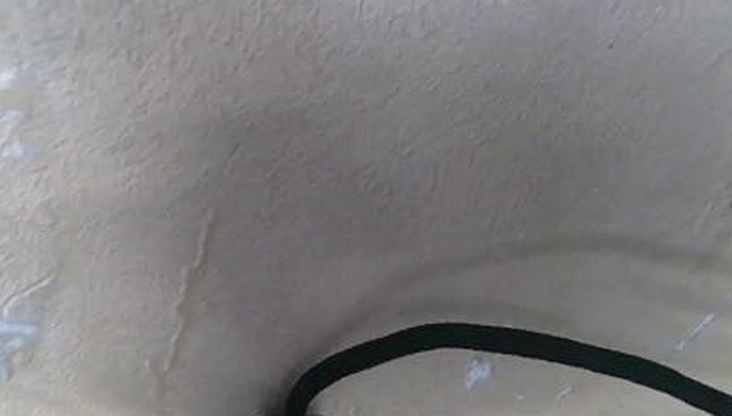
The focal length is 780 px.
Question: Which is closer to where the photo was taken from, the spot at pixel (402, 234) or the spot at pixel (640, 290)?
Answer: spot at pixel (402, 234)

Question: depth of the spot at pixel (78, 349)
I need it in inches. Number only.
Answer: 4.8

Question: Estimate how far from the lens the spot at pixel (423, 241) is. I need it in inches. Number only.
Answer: 4.8

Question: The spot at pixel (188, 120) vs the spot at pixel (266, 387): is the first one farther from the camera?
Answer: no

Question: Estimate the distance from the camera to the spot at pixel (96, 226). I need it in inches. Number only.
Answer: 4.2

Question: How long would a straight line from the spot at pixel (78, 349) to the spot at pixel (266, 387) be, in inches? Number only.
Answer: 1.3

